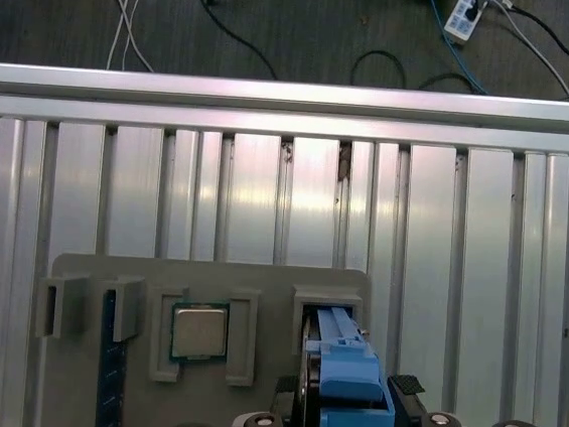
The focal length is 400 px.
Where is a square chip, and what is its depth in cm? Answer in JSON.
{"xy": [198, 331], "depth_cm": 24.7}
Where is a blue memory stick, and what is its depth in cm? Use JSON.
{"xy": [112, 396], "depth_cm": 24.2}
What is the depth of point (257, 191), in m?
0.271
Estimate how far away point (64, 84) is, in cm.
26.9
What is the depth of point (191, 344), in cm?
24.6
